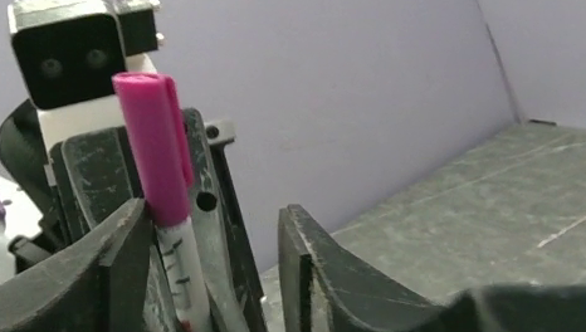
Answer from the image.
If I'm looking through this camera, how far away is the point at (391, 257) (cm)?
Roughly 73.2 centimeters.
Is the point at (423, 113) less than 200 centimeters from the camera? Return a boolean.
True
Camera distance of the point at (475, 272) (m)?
About 0.635 meters.
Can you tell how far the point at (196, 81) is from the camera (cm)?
It's about 76.9 centimeters away.
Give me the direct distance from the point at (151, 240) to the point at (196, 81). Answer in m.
It's about 0.648 meters.
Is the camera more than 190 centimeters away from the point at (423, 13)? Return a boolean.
False
